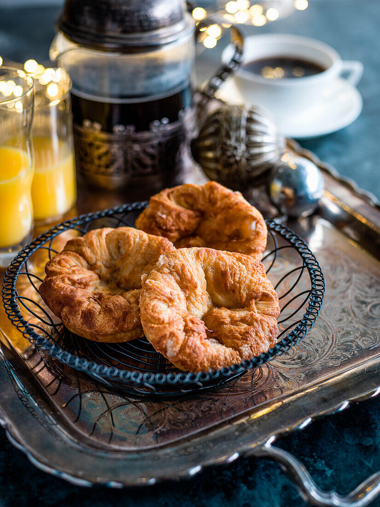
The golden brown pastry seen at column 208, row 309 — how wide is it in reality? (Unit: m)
0.086 m
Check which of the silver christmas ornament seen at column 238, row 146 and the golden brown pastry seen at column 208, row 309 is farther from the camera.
the silver christmas ornament
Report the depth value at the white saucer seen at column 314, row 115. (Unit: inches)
29.6 in
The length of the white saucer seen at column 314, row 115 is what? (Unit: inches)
5.5 in
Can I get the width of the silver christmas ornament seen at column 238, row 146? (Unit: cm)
7.2 cm
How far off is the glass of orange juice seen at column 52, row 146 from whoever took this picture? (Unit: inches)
23.5 in
